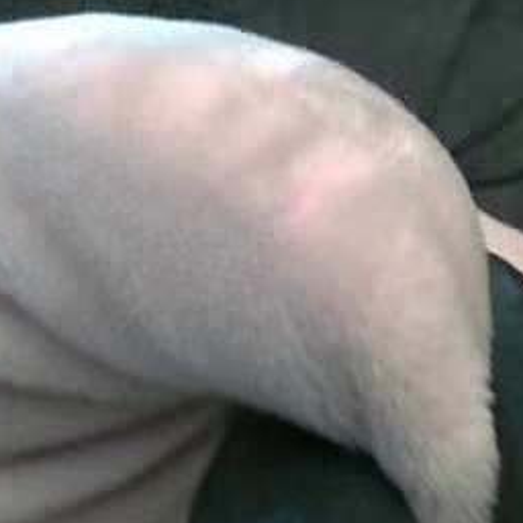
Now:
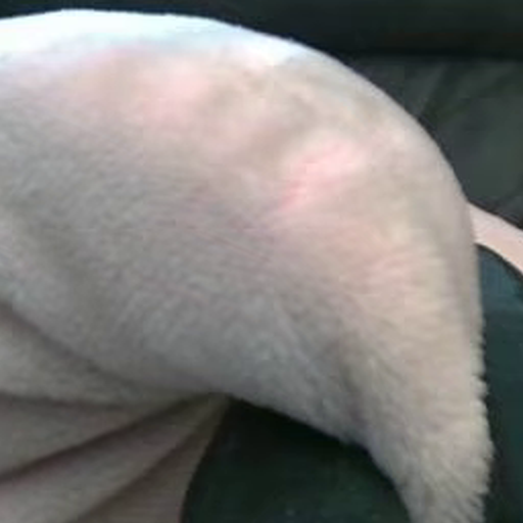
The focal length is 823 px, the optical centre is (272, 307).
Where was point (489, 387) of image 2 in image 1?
on the gripper
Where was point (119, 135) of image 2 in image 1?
moved
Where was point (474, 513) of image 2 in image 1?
moved
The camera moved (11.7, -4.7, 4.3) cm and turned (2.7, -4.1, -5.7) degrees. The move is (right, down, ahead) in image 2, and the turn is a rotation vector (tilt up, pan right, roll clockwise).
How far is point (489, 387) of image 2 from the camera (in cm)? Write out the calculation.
Same point in image 1: it moves with the camera, so can't triangulate
Estimated depth ≈ 6.1 cm
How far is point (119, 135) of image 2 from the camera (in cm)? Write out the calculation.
Same point in image 1: it moved, so can't triangulate
Estimated depth ≈ 6.1 cm
